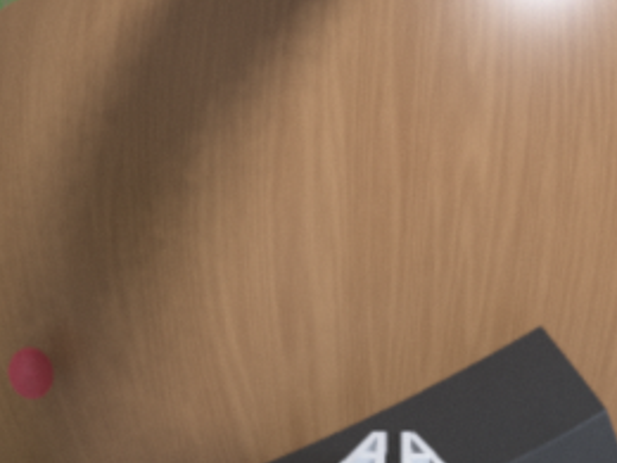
[INFO] the ball at (32, 373) z-depth: 224mm
[INFO] farther target (the box at (494, 445), the spot at pixel (259, 430)): The spot at pixel (259, 430)
[INFO] camera range to the spot at pixel (1, 411): 291mm
[INFO] farther from viewpoint the spot at pixel (48, 397) vs the spot at pixel (226, 184): The spot at pixel (48, 397)
[INFO] sensor-to-spot at pixel (312, 58) distance: 178mm
[INFO] camera depth of the spot at pixel (387, 112): 175mm
[INFO] camera-to-spot at pixel (257, 167) distance: 192mm
